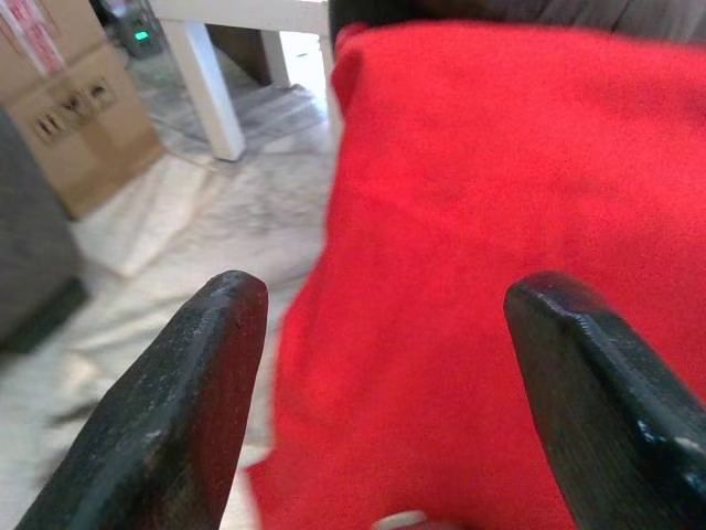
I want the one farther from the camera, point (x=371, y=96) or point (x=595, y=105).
point (x=371, y=96)
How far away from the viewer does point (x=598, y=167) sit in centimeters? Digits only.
23.2
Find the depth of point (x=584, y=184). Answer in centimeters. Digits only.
23.4
